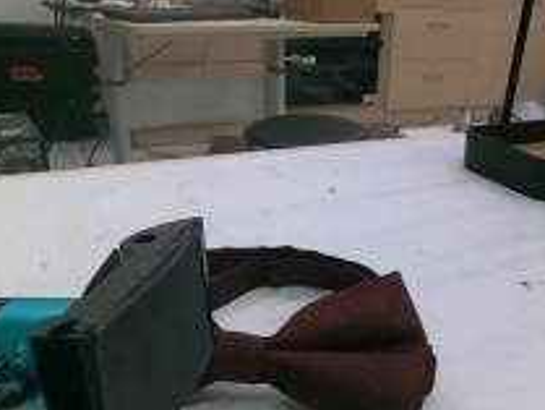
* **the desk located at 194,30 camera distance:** 140 centimeters
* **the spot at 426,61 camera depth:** 294 centimeters
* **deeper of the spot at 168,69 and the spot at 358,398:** The spot at 168,69
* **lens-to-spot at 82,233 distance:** 32 centimeters
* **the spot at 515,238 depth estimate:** 31 centimeters
